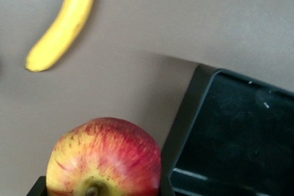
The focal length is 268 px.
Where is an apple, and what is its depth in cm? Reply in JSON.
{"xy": [104, 182], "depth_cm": 13.4}
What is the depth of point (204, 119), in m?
0.43
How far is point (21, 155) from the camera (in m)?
0.47
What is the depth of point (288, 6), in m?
0.38
